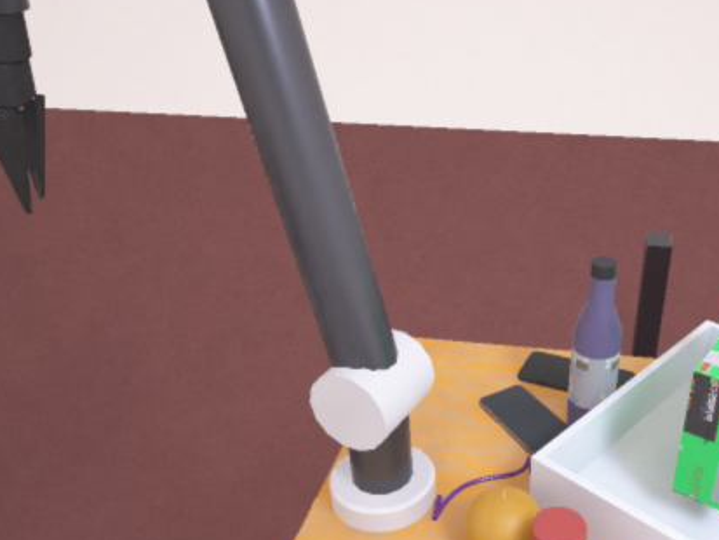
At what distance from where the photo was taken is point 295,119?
2.068 feet

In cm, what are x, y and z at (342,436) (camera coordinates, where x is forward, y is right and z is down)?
(72.9, -1.6, 17.1)

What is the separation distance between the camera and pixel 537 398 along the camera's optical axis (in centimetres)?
94.7

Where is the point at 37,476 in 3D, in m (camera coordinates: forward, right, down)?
(2.187, -0.898, 0.598)

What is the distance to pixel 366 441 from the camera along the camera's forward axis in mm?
711

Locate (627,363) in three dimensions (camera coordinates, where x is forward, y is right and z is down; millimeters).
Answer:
(1000, 397, 138)

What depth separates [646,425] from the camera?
86.0 cm

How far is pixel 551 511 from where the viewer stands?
64.7 centimetres

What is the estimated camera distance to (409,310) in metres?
2.872

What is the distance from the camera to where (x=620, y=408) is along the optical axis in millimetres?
818

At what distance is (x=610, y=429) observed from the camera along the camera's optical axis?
0.817m

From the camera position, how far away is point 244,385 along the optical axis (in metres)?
2.500
